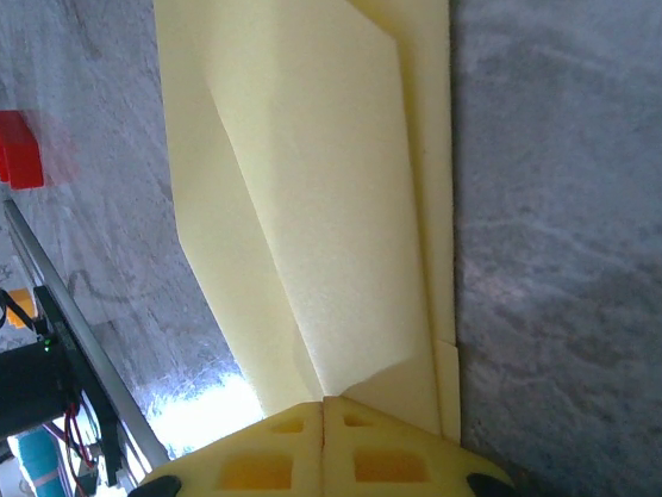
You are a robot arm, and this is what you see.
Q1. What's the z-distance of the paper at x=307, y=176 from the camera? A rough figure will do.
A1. Maybe 8 cm.

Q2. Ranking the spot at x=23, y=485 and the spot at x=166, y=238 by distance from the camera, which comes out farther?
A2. I think the spot at x=23, y=485.

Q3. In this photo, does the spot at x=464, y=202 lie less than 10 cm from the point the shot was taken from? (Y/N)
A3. Y

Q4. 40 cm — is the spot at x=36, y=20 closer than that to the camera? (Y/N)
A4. Y

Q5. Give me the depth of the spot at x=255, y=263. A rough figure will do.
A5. 11 cm from the camera.

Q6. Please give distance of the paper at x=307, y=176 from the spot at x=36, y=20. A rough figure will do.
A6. Best guess: 23 cm.

